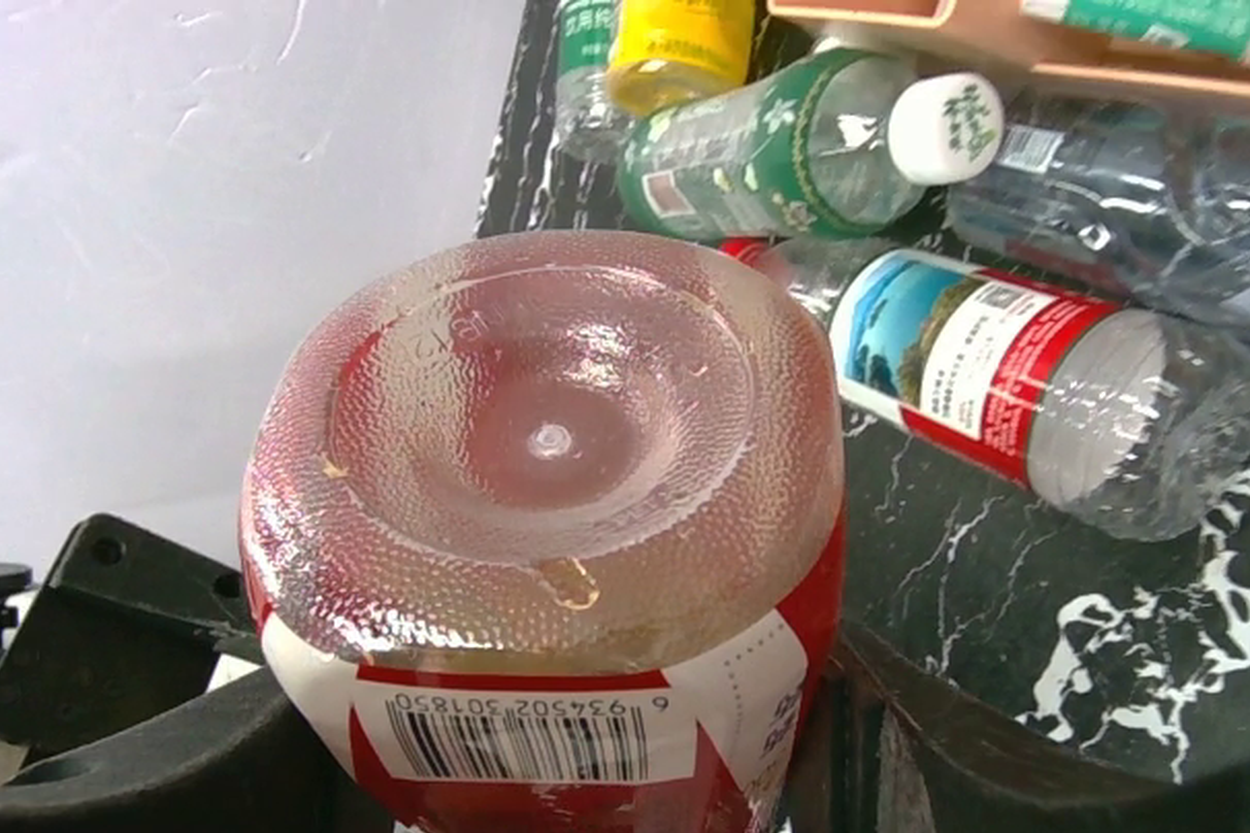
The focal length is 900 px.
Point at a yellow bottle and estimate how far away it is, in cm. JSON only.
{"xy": [679, 56], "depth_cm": 40.2}
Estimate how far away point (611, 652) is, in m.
0.08
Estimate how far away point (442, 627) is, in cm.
7.9
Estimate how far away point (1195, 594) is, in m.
0.28
